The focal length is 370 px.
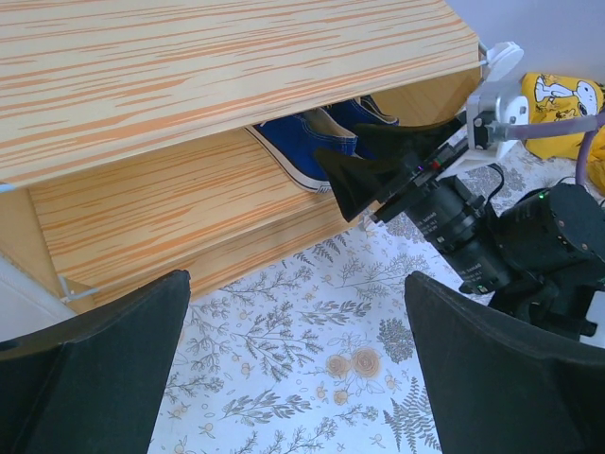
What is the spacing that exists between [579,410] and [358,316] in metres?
0.478

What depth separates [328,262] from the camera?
1.812 ft

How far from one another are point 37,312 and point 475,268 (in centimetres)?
33.8

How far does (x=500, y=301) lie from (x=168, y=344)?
0.950 feet

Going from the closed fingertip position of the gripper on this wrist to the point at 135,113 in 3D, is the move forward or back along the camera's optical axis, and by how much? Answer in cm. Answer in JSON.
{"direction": "forward", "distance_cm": 5.8}

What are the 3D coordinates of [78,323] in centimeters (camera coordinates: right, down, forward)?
(-5.8, 2.3, 9.3)

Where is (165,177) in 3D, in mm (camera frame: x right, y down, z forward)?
(-145, -58, 384)

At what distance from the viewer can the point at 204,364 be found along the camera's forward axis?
0.450 meters

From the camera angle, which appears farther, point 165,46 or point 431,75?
point 431,75

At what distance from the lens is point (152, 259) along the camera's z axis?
13.44 inches

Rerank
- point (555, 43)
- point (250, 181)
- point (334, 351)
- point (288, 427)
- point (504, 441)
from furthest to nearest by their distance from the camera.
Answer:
point (555, 43) > point (334, 351) > point (288, 427) > point (250, 181) > point (504, 441)

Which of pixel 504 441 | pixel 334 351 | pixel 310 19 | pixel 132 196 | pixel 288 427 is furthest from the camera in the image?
pixel 334 351

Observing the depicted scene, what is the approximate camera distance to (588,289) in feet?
0.924

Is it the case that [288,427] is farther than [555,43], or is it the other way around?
[555,43]

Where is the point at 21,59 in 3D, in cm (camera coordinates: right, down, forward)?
(-16.1, -9.9, 20.7)

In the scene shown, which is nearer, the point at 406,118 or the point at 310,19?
the point at 310,19

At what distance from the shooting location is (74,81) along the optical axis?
0.208 meters

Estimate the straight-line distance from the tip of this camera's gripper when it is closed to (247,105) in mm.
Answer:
131

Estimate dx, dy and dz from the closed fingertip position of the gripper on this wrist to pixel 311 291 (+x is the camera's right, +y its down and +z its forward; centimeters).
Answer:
(1.4, 6.5, 37.6)

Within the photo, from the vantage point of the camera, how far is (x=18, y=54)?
8.20 inches

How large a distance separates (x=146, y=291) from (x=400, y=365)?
0.455 metres

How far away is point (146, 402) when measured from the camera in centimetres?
11.3

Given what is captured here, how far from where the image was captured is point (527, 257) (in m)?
0.282

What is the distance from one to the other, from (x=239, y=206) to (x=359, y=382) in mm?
281

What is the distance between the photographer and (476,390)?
3.32 inches

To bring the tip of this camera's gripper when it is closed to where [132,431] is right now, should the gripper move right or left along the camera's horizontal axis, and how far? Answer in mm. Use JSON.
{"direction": "left", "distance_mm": 45}

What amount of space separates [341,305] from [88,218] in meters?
0.336
